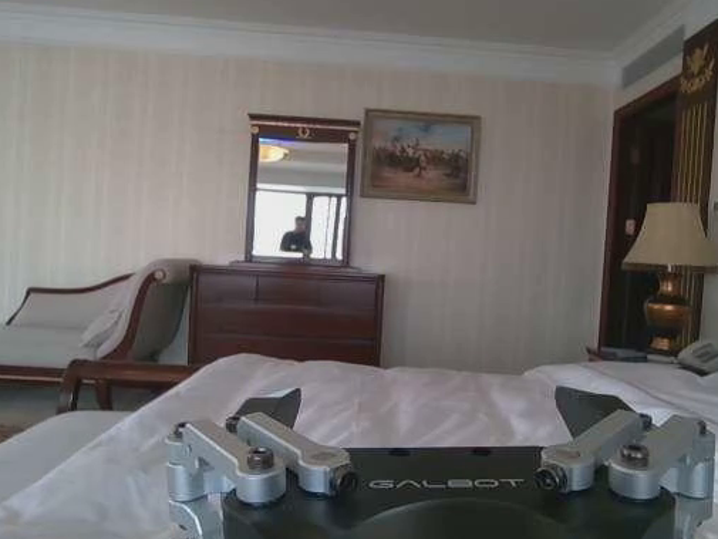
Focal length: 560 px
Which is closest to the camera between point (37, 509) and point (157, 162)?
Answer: Pretty sure it's point (37, 509).
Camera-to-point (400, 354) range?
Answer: Approximately 384 cm.
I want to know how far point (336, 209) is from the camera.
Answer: Roughly 378 cm from the viewpoint.
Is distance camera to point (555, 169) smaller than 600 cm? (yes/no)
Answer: Yes.
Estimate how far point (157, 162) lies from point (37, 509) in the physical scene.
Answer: That's roughly 335 cm.
